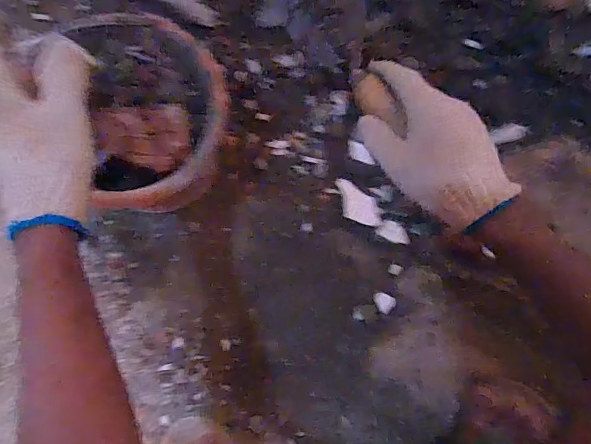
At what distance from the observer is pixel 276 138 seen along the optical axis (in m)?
0.61

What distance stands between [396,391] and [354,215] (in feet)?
0.77

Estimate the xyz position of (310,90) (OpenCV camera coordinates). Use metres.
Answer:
(0.021, -0.191, 0.610)

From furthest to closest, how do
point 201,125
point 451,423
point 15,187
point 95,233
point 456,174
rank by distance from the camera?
point 15,187, point 95,233, point 451,423, point 201,125, point 456,174

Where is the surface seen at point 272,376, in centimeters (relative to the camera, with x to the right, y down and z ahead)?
(-3.1, 20.8, 56.9)

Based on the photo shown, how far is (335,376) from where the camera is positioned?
1.849 ft

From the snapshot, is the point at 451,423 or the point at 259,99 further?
the point at 259,99

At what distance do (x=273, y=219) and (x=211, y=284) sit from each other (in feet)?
0.41

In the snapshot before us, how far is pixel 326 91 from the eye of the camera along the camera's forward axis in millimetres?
602

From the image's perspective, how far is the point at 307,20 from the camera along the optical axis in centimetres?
59.0

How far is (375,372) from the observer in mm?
555

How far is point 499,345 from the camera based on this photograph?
54.2cm

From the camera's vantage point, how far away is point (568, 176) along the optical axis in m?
0.56

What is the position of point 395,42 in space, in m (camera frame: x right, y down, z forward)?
(0.133, -0.239, 0.560)

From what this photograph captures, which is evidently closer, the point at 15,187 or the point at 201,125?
the point at 201,125

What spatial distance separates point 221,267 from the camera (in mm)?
589

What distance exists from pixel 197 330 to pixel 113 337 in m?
0.12

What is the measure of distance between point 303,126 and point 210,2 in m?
0.22

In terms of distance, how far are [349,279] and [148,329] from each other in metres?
0.29

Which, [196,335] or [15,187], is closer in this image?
[196,335]

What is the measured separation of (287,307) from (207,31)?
16.08 inches

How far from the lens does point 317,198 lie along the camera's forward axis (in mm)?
583

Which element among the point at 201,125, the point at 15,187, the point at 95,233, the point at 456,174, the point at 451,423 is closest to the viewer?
the point at 456,174
